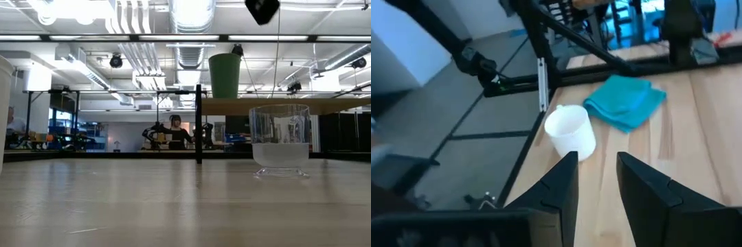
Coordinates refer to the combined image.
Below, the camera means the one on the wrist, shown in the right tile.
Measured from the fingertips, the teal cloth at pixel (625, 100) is 45.0 cm away.
